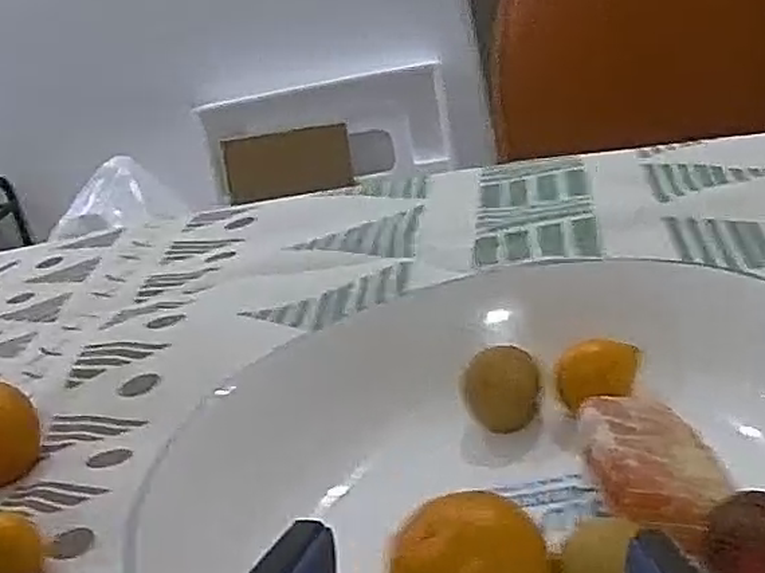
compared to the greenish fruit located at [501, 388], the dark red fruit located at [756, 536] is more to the right in this shot.
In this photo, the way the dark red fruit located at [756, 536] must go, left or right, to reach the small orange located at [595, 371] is left.
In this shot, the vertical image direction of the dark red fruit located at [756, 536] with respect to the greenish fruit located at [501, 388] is down.
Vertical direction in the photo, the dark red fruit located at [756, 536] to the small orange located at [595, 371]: up.
